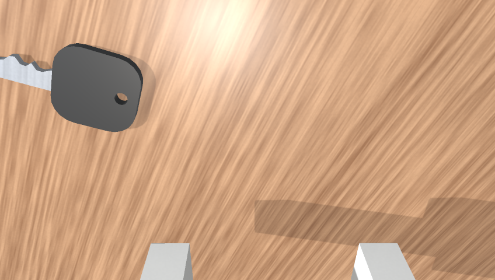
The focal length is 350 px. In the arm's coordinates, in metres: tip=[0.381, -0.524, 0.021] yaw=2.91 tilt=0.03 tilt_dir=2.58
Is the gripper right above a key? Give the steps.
Key: pixel (84, 85)
Spot straight below the gripper: (266, 202)
Offset right in the picture ≈ -0.057 m
Offset up in the picture ≈ 0.051 m
Picture right, in the arm's axes = (cos(yaw), sin(yaw)) = (cos(2.91), sin(2.91)) = (-0.973, 0.230)
Picture up, in the arm's axes = (-sin(yaw), cos(yaw)) = (-0.230, -0.973)
Move = offset right * picture right + offset up * picture up = -0.057 * (-0.973, 0.230) + 0.051 * (-0.230, -0.973) = (0.044, -0.063) m
New position = tip + move = (0.381, -0.524) + (0.044, -0.063) = (0.425, -0.587) m
Length of the move = sqrt(0.044^2 + (-0.063)^2) = 0.077 m
Lined up (within 0.02 m)? 0.077 >= 0.02, so no
